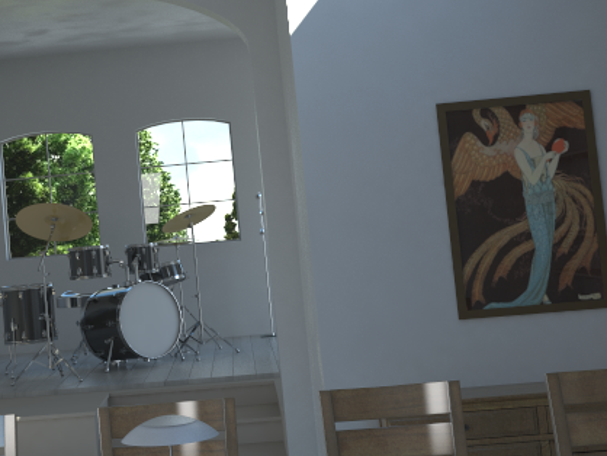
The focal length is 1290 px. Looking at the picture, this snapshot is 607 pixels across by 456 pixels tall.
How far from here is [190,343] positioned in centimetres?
1234

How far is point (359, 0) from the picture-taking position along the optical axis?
20.9 feet

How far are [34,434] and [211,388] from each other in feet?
4.78

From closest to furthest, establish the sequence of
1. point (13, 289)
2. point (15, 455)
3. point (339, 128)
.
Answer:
point (15, 455) → point (339, 128) → point (13, 289)

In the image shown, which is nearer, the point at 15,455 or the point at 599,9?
the point at 15,455

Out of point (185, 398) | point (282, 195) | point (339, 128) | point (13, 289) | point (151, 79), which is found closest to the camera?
point (339, 128)

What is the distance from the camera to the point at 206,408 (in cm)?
439

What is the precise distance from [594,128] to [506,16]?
0.68m

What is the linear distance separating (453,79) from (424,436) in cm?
246

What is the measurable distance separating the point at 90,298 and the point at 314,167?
15.7 ft

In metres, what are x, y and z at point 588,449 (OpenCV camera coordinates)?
(1.26, 0.98, 6.09)

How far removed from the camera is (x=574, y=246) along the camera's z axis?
6.43 meters

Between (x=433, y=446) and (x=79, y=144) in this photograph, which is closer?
(x=433, y=446)

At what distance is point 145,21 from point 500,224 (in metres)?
5.60

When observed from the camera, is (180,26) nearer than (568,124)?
No

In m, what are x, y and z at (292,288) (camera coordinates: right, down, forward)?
(-0.07, 0.35, 7.63)

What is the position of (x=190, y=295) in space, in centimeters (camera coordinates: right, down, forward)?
(-111, 67, 1275)

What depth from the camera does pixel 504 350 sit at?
6.42 m

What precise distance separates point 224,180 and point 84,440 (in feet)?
16.3

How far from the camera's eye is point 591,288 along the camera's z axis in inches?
253

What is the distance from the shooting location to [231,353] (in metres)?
11.0

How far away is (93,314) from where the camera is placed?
1053cm

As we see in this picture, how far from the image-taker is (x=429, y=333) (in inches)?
252
